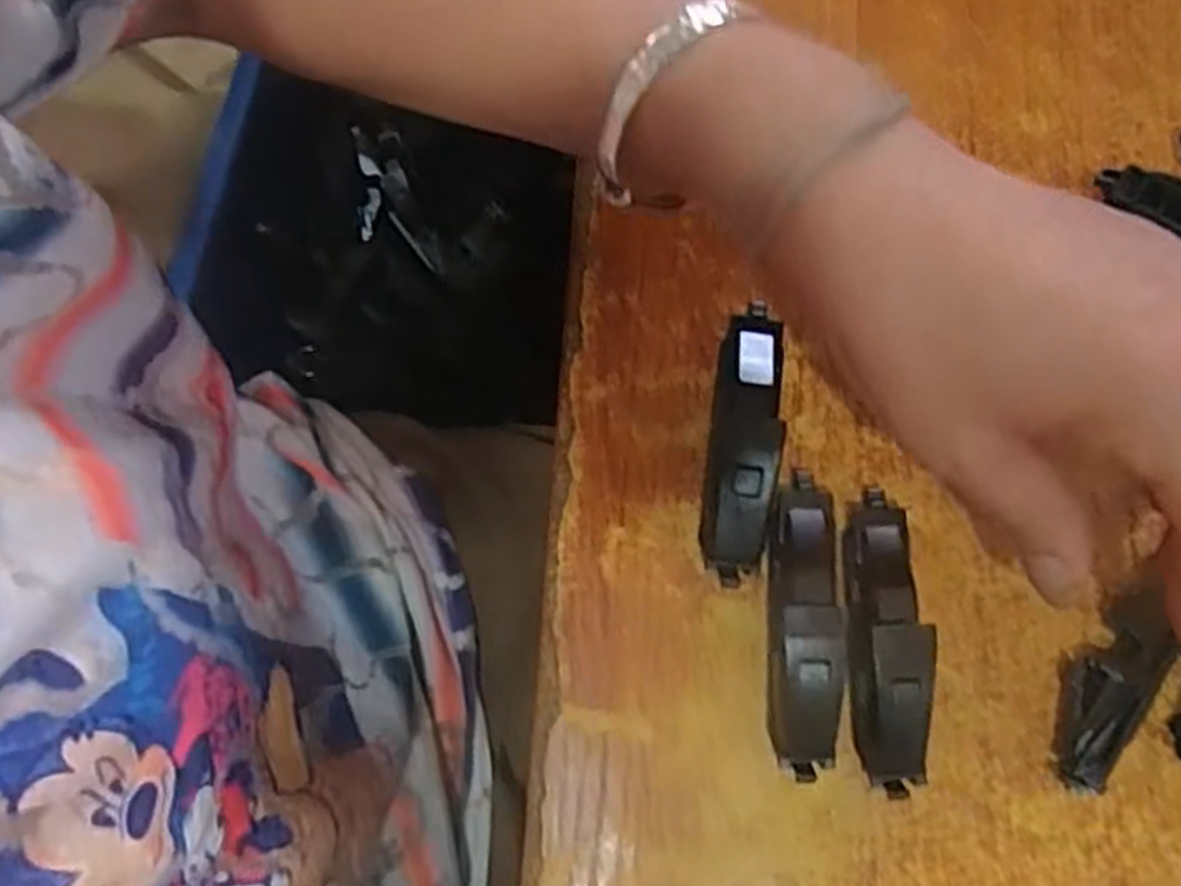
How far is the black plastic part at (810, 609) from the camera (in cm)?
26.9
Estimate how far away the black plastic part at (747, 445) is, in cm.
28.0
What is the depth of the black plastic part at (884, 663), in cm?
27.1
